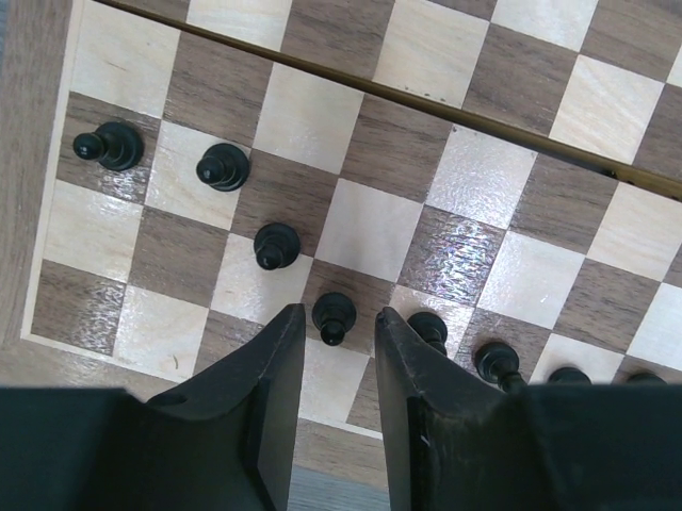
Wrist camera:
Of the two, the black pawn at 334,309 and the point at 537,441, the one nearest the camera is the point at 537,441.
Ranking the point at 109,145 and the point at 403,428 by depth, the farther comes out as the point at 109,145.
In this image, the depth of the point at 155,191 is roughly 6 inches.
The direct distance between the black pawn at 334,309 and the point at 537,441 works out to 5 inches.
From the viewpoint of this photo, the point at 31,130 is 6 inches away.
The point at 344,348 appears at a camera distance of 7 inches.
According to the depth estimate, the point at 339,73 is 6 inches from the camera.
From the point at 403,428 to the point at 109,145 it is 5 inches.
